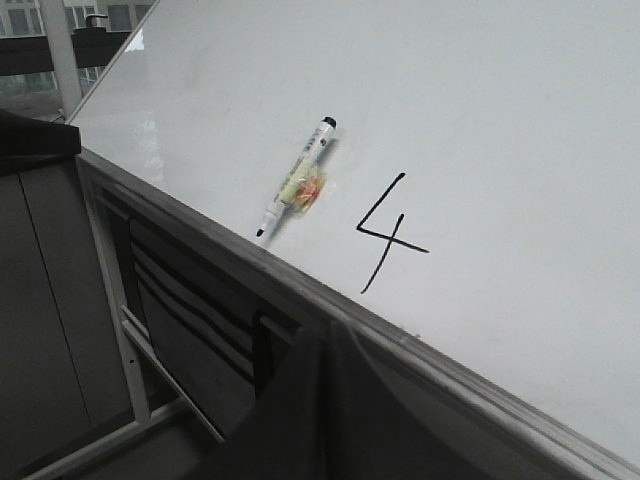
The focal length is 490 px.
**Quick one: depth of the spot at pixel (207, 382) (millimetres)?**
About 787 millimetres.

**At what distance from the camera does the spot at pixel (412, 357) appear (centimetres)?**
Depth: 32.5 centimetres.

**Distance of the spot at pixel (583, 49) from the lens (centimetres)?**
The camera is 36.3 centimetres from the spot at pixel (583, 49).

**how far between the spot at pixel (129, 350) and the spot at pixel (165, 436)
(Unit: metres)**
Just about 0.302 metres.

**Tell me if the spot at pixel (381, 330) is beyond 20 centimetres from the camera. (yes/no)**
yes

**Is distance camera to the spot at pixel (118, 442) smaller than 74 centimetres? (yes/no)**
no

